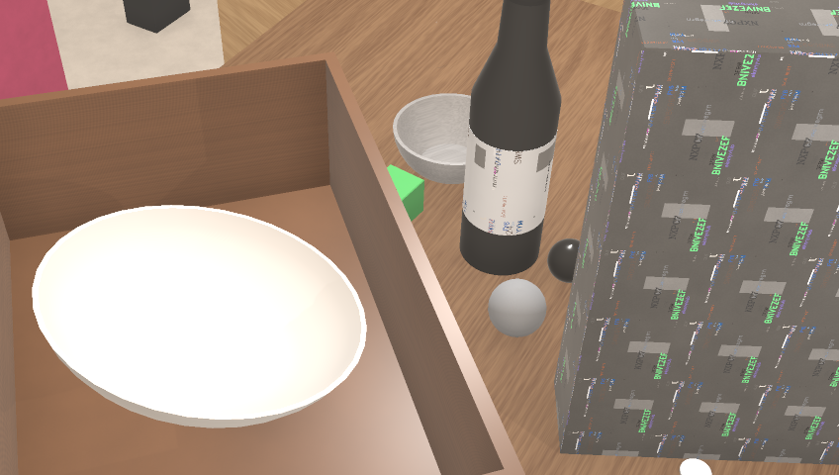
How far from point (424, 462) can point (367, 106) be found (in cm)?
37.6

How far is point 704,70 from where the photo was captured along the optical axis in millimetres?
455

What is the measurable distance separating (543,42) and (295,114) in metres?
0.210

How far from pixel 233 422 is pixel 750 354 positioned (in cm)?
28.5

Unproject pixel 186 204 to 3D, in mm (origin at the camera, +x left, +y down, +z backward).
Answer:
(178, -25, -797)

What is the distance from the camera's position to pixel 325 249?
773 millimetres

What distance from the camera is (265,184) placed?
2.650ft

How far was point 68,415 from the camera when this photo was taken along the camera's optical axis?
0.656m

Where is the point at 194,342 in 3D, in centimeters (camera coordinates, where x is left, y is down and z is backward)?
(13.0, 6.1, -60.0)

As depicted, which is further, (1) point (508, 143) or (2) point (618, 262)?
(1) point (508, 143)

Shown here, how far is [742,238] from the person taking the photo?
20.54 inches

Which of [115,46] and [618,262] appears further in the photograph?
[115,46]

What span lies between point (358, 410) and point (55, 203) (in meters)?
0.280

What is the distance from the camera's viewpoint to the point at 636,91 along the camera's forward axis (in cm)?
46.3

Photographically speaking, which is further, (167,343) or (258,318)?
(258,318)

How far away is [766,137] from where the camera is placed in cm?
47.8

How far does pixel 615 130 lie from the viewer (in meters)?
0.504
